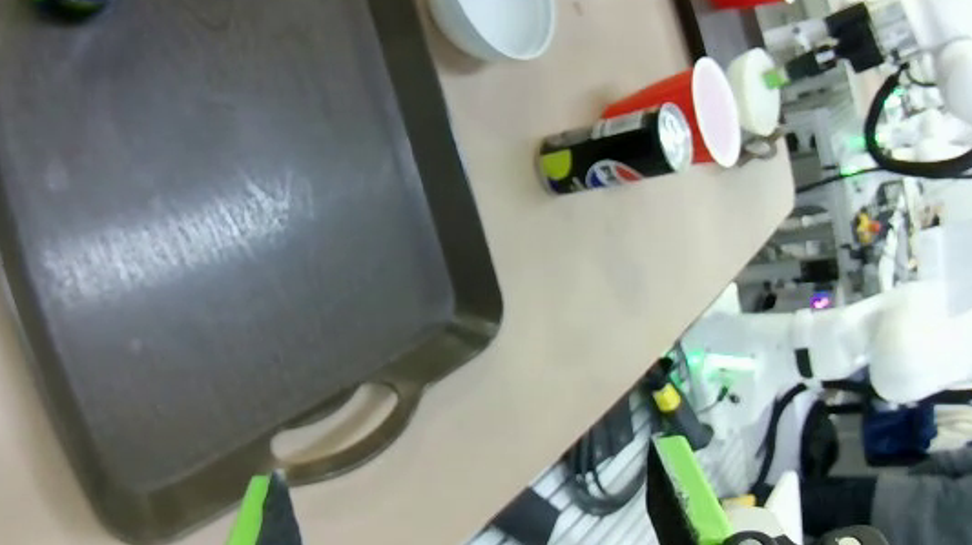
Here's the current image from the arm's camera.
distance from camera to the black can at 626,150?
About 46.8 centimeters.

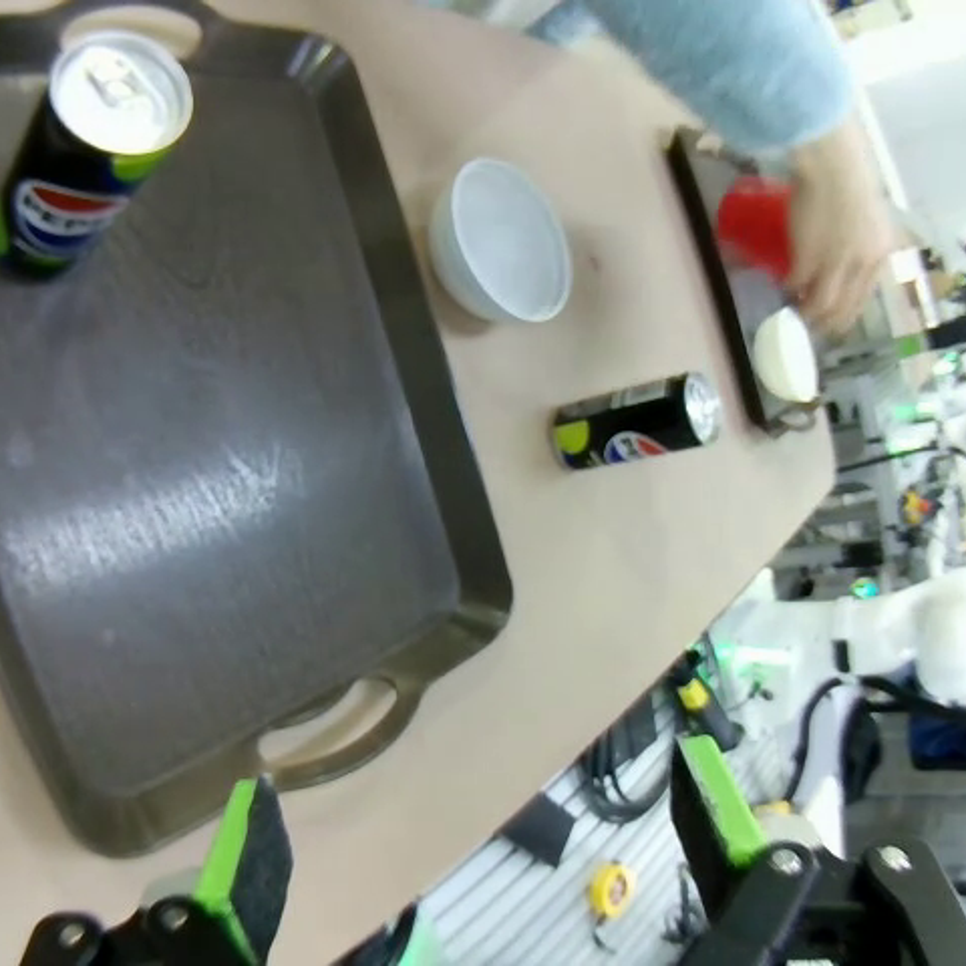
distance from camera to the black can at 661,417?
About 45.8 centimeters.

